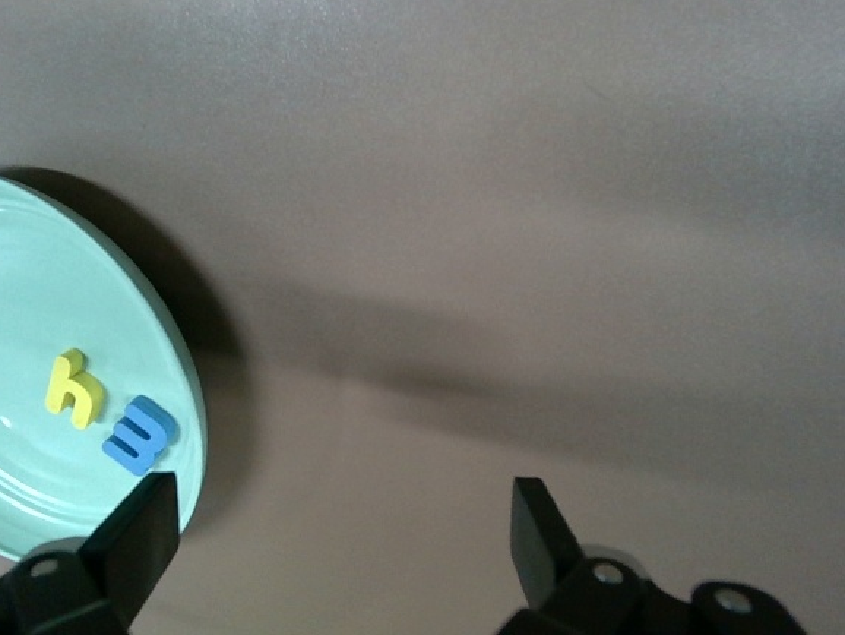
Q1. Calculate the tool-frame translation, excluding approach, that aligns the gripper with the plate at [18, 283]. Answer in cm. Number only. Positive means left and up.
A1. (15.3, 5.7)

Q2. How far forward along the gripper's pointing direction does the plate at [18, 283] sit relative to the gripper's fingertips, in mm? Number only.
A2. 94

